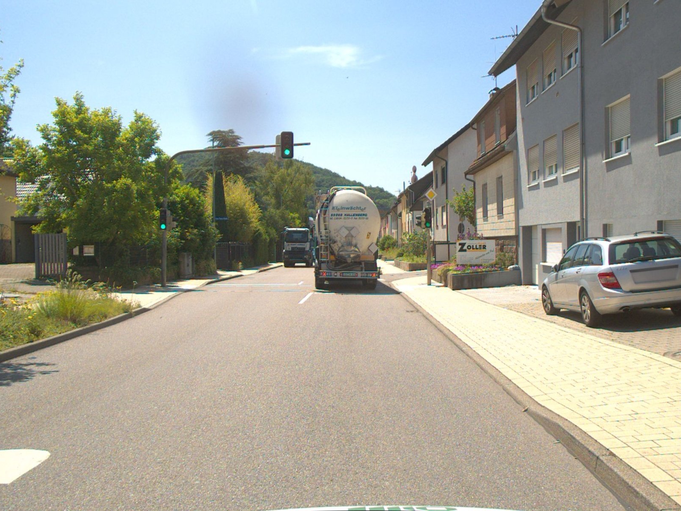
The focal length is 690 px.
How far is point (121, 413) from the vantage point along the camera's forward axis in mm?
6554

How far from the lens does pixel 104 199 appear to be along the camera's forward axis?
2620 centimetres

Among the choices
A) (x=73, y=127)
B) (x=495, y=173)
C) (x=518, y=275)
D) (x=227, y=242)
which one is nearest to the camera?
(x=518, y=275)

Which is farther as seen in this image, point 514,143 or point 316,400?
point 514,143

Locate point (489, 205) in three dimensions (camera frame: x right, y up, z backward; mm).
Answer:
(6799, 2152, -31202)

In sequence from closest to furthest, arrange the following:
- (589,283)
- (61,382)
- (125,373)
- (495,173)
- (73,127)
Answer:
(61,382) → (125,373) → (589,283) → (73,127) → (495,173)

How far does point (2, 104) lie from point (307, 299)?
13038mm

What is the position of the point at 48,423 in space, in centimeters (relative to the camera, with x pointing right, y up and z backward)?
(-259, -142, -622)

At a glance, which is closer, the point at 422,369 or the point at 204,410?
the point at 204,410

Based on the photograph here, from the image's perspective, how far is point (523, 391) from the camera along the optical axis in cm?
735

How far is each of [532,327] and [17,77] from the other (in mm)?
9258

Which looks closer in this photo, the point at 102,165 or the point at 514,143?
the point at 514,143

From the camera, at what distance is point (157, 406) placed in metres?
6.85

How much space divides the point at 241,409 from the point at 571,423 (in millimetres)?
3059

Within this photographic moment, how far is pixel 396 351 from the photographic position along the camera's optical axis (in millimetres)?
10431

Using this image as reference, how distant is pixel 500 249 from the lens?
90.7 ft

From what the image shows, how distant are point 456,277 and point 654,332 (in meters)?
15.8

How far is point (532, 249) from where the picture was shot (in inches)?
1002

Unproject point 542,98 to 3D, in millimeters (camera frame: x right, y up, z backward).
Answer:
(6647, 4927, -22307)

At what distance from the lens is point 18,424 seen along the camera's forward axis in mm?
6210

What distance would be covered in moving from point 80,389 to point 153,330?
230 inches

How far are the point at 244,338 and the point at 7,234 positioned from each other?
32.3 meters

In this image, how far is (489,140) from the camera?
30.5 m
